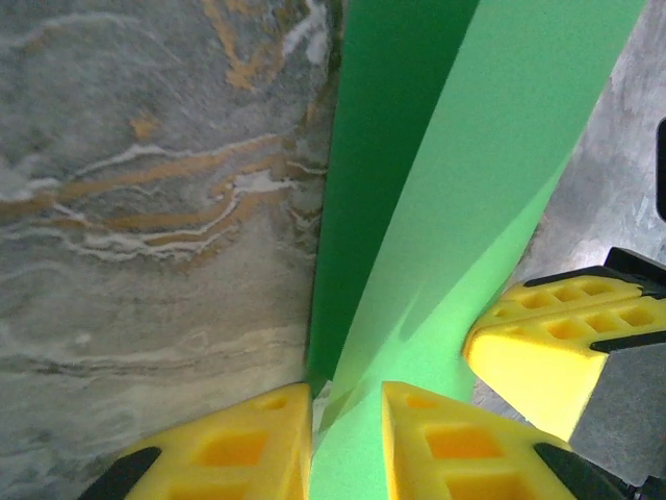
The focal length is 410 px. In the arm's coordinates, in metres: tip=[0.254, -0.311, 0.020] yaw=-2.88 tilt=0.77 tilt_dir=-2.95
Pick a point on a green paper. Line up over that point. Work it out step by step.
Green paper: at (535, 59)
Where the gripper would land: (340, 401)
Error right in the picture ≈ 0.056 m
Error up in the picture ≈ 0.069 m
Picture right, in the arm's axes = (cos(yaw), sin(yaw)) = (cos(-2.88), sin(-2.88)) = (-0.966, -0.259)
Picture up, in the arm's axes = (-sin(yaw), cos(yaw)) = (0.259, -0.966)
Move = error right × picture right + error up × picture up = 0.056 × (-0.966, -0.259) + 0.069 × (0.259, -0.966) = (-0.036, -0.081) m
Goal = tip + move = (0.254, -0.311) + (-0.036, -0.081) = (0.218, -0.392) m
Length of the move = √((-0.036)² + (-0.081)²) = 0.089 m
Lined up before the move (within 0.02 m)? 0.089 ≥ 0.02, so no
